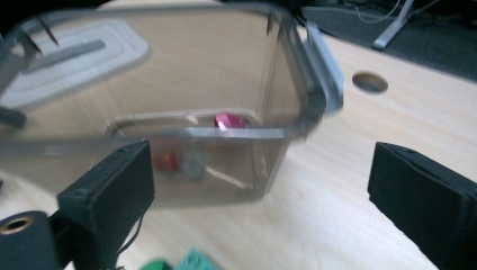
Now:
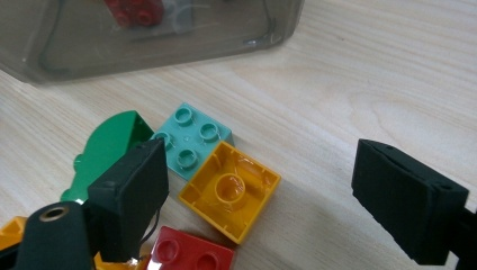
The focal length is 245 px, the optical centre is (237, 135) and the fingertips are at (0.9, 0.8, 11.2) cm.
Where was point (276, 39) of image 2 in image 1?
[259, 192]
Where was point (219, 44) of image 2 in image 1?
[220, 193]
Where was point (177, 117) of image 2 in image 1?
[188, 261]
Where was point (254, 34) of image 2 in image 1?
[244, 186]
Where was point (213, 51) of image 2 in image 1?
[215, 199]
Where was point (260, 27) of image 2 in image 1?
[249, 177]
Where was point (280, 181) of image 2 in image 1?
out of view
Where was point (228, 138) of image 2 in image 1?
out of view
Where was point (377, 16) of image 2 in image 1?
[326, 179]
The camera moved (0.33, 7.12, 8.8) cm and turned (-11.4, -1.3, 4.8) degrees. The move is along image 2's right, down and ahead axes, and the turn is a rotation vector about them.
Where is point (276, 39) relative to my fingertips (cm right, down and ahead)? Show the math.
In image 1: (259, 192)
Lens distortion: small
Corrected for the turn = (259, 192) rotated by (11.4, 1.3, -4.8) degrees = (267, 140)
Parallax in y = 140 − 39 = 101 px
Pixels from centre = 140 − 135 = 5 px
Depth = (focal length × move down − pixels from centre × move ahead) ÷ parallax = (245 × 7.12 − 5 × 8.8) ÷ 101 = (1744.4 − 44) ÷ 101 = 1700.4 ÷ 101 = 16.8 cm
Right of the camera = (x − centre x) × depth ÷ focal length = (276 − 237) × 16.8 ÷ 245 = 2.7 cm
Down from the camera = (y − centre y) × depth ÷ focal length = (39 − 135) × 16.8 ÷ 245 = -6.6 cm
From the fingertips = (right, down, depth) − fingertips = (2.7, -6.6, 16.8) − (0.9, 0.8, 11.2) = (1.8, -7.4, 5.6) cm
If I closed now, would that point be between the fingertips? no
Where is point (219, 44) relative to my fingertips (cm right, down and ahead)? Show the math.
In image 1: (220, 193)
Lens distortion: small
Corrected for the turn = (220, 193) rotated by (11.4, 1.3, -4.8) degrees = (229, 144)
Parallax in y = 144 − 44 = 100 px
Pixels from centre = 144 − 135 = 9 px
Depth = (focal length × move down − pixels from centre × move ahead) ÷ parallax = (245 × 7.12 − 9 × 8.8) ÷ 100 = (1744.4 − 79.2) ÷ 100 = 1665.2 ÷ 100 = 16.7 cm
Right of the camera = (x − centre x) × depth ÷ focal length = (219 − 237) × 16.7 ÷ 245 = -1.2 cm
Down from the camera = (y − centre y) × depth ÷ focal length = (44 − 135) × 16.7 ÷ 245 = -6.2 cm
From the fingertips = (right, down, depth) − fingertips = (-1.2, -6.2, 16.7) − (0.9, 0.8, 11.2) = (-2.1, -7.0, 5.5) cm
If I closed now, would that point be between the fingertips? no
